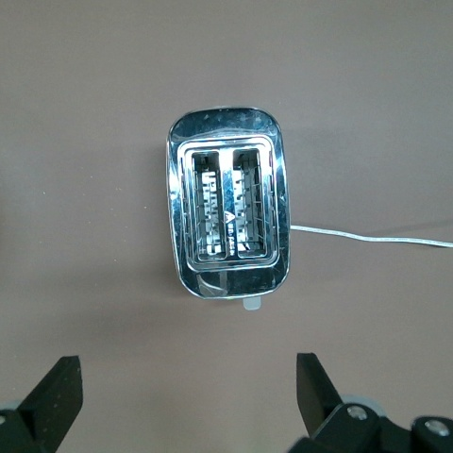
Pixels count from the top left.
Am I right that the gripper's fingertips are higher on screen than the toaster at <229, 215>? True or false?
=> False.
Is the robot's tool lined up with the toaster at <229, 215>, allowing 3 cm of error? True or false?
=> False.
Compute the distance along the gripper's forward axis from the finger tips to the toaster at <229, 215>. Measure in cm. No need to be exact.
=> 32
